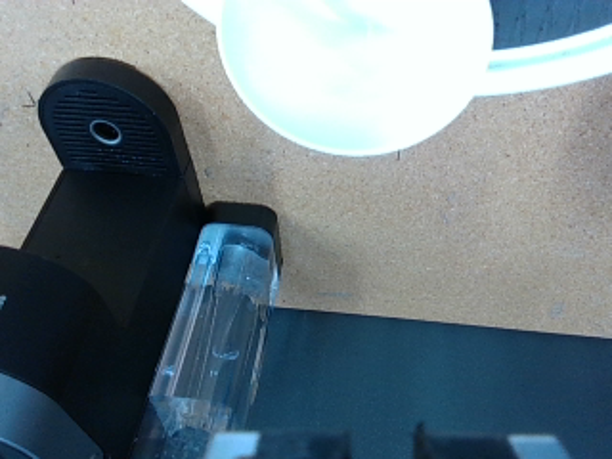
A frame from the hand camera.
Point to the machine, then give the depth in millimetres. [115, 230], 517 millimeters
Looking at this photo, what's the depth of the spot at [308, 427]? 684 millimeters
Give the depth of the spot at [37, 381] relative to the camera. 350 millimeters
